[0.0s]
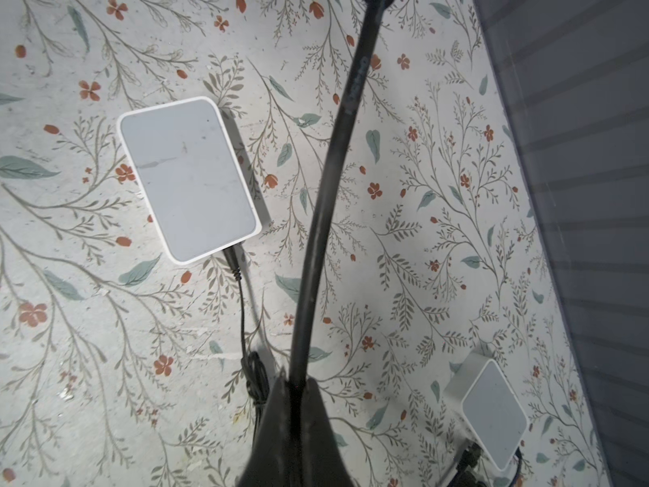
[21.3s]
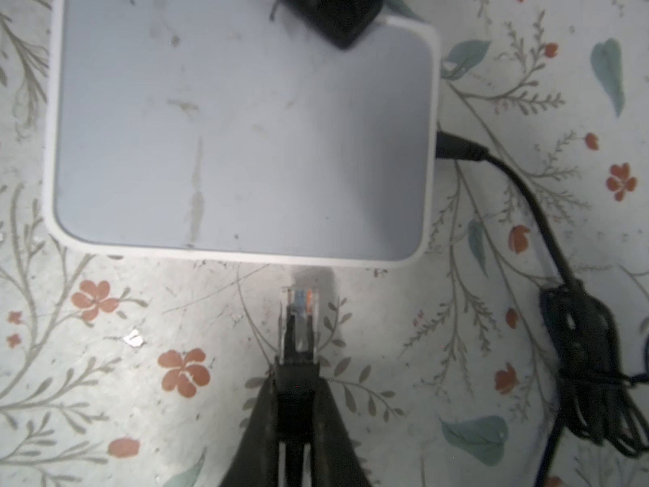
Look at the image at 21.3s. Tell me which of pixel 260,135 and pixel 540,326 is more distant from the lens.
pixel 540,326
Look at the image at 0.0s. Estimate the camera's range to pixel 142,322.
around 7.4 inches
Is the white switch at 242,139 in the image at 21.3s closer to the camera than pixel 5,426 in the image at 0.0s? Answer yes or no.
yes
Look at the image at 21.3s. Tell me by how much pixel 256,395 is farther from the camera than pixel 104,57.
around 1.2 inches
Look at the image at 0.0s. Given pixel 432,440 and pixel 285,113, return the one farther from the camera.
pixel 432,440
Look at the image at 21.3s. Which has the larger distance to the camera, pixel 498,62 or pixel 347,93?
pixel 498,62
